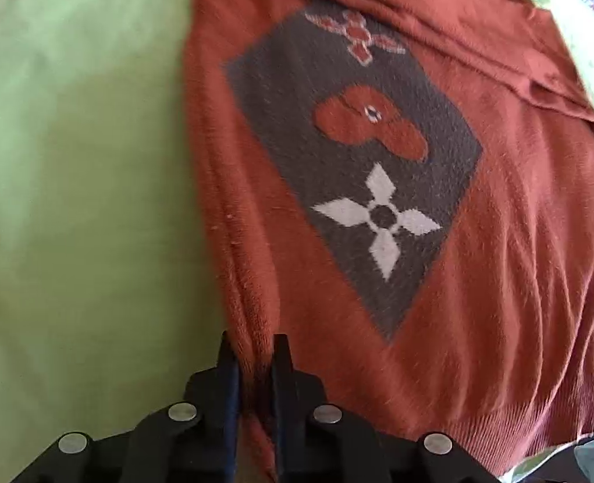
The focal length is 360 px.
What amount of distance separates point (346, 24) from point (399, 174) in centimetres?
11.5

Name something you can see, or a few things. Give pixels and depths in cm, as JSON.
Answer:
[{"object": "green bedsheet", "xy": [0, 180], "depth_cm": 11.6}, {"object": "rust-orange sweater", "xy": [512, 221], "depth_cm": 20.7}]

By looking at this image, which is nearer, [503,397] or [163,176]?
[163,176]

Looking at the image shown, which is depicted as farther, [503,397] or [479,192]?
[479,192]

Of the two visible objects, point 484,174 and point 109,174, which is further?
point 484,174

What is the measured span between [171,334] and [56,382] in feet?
0.17

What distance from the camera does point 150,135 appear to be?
0.15 meters

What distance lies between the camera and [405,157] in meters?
0.19

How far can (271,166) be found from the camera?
164 millimetres

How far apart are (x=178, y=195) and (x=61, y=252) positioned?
55 mm

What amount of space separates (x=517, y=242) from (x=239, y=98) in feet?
0.62

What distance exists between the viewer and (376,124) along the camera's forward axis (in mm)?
192

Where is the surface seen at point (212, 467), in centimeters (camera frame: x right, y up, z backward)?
(-1.7, -4.9, -6.5)

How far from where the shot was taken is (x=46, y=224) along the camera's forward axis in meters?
0.12

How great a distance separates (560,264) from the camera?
0.22m

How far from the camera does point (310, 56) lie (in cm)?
18.9

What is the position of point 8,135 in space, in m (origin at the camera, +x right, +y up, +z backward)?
(-0.131, 0.050, -0.121)

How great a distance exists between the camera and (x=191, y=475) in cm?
6.4
